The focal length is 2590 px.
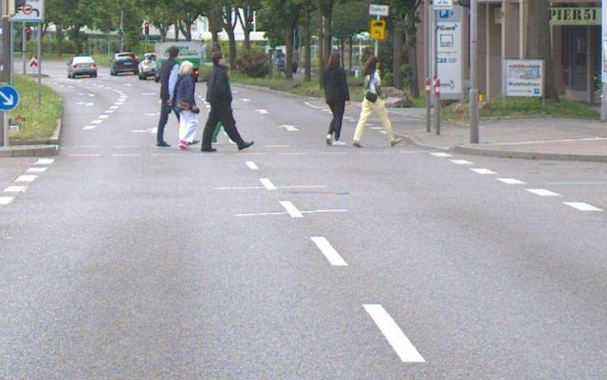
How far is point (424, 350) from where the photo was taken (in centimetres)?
1377

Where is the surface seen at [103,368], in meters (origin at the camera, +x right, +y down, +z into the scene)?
(-0.98, 0.87, 12.75)

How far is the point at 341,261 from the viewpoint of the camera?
768 inches

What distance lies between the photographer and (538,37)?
78455 mm

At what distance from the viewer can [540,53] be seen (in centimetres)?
7845

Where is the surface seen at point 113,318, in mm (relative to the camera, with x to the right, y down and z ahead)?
(-1112, 747, 15167)

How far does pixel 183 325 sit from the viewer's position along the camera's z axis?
48.4ft

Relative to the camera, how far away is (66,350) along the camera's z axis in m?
13.5

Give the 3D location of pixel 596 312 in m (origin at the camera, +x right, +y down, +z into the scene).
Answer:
(1.81, 0.75, 16.08)

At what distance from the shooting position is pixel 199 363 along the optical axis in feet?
42.9

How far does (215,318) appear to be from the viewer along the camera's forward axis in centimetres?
1536

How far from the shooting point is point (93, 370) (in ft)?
41.6
